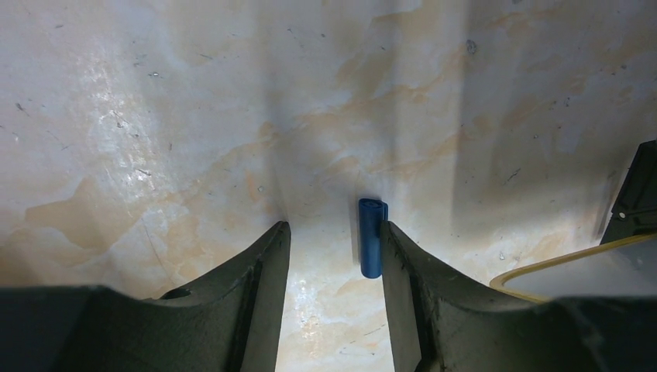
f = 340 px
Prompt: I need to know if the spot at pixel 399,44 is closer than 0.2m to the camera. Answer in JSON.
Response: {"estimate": true}

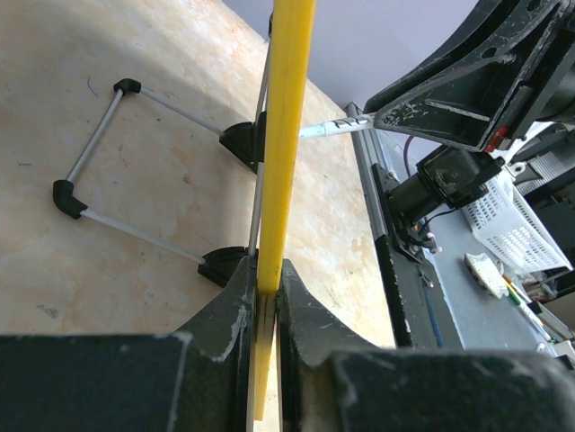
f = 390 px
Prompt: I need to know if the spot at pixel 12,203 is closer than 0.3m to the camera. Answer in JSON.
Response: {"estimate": true}

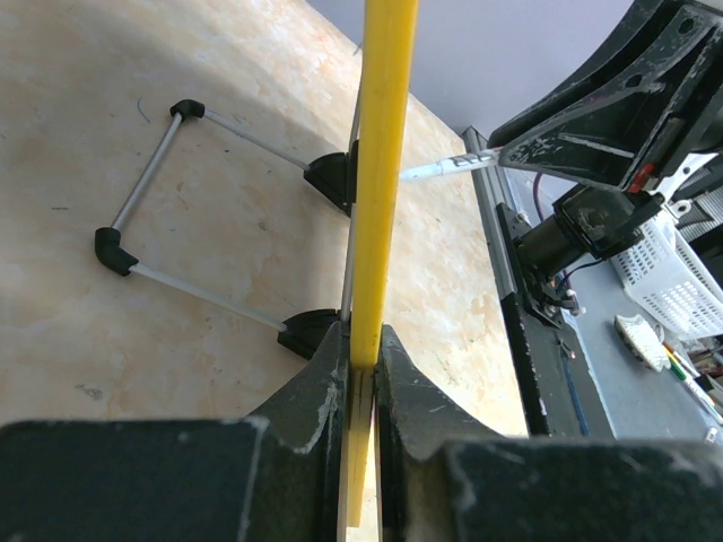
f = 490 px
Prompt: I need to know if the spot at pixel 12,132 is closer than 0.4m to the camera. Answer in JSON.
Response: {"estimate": true}

